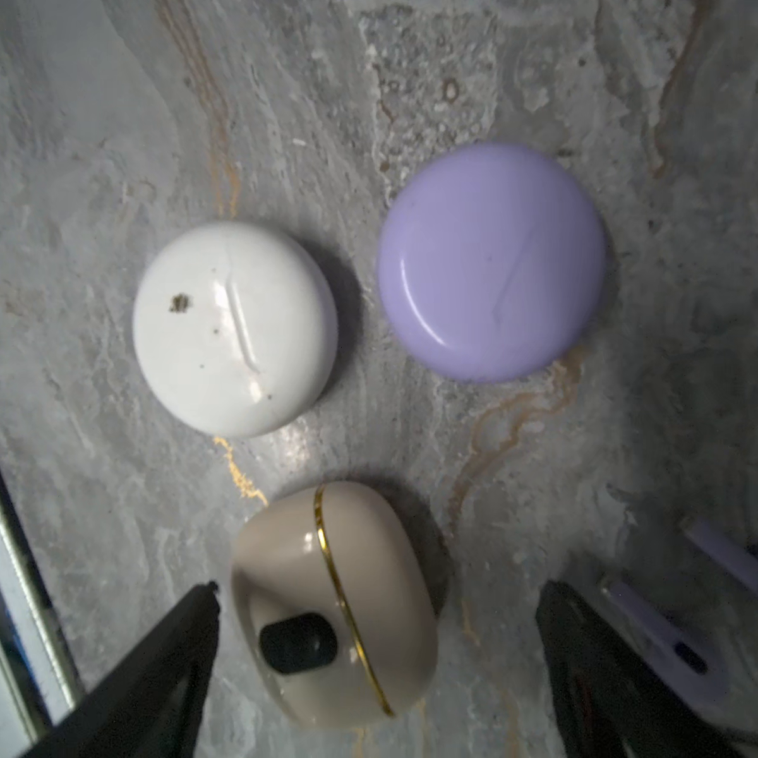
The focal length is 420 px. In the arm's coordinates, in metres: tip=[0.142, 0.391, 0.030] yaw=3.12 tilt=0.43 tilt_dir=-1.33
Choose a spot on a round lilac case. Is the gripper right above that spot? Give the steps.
Round lilac case: at (491, 238)
Spot straight below the gripper: (374, 610)
Gap right in the image ~ 0.025 m
Gap up in the image ~ 0.076 m
Image right, in the arm's axes = (cos(yaw), sin(yaw)) = (cos(3.12), sin(3.12)) = (-1.000, 0.022)
Image up, in the arm's axes = (-sin(yaw), cos(yaw)) = (-0.022, -1.000)
Move = gap right * image right + gap up * image up = 0.025 * (-1.000, 0.022) + 0.076 * (-0.022, -1.000) = (-0.027, -0.075) m
Goal = tip + move = (0.142, 0.391) + (-0.027, -0.075) = (0.115, 0.316) m
Length of the move = sqrt((-0.027)**2 + (-0.075)**2) = 0.080 m
Lined up (within 0.02 m)? 0.080 >= 0.02, so no
